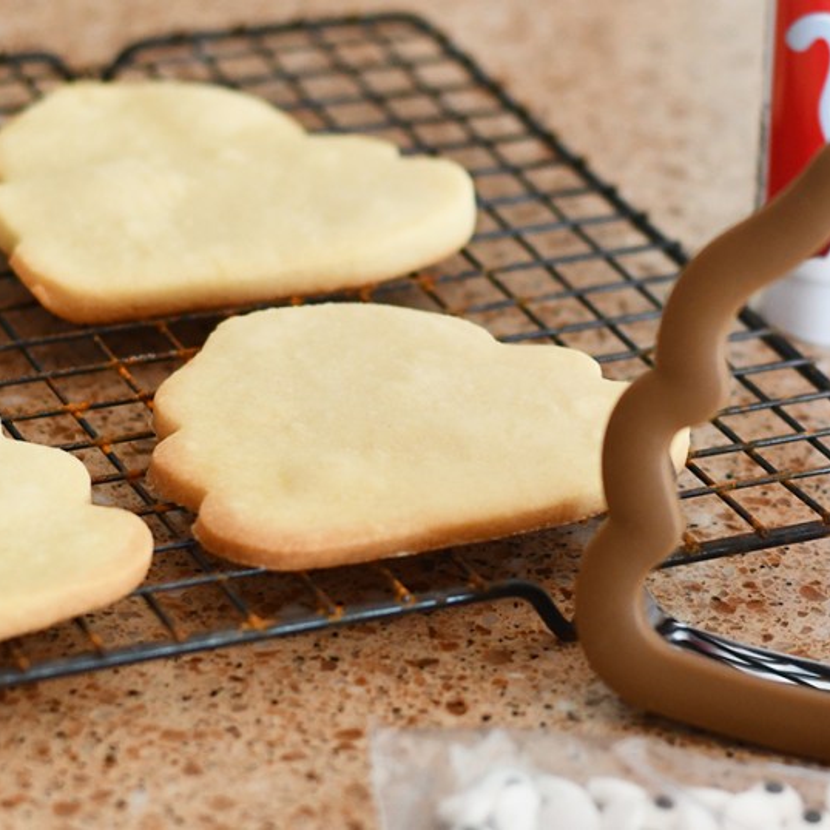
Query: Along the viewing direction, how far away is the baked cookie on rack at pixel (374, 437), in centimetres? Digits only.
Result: 46.9
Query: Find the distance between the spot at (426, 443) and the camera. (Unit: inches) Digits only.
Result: 18.4
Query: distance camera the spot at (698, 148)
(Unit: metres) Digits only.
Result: 0.658
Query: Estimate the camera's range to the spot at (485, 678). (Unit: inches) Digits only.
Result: 17.6
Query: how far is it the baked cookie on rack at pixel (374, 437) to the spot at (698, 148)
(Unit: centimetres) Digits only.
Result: 21.1
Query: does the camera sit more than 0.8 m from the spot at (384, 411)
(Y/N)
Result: N
